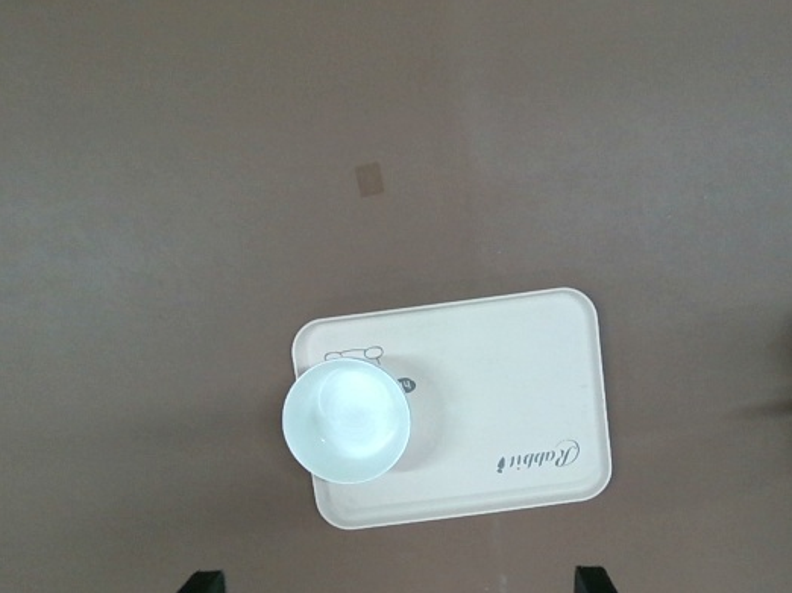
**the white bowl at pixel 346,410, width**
11.9 cm.

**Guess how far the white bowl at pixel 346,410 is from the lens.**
58.3 cm.

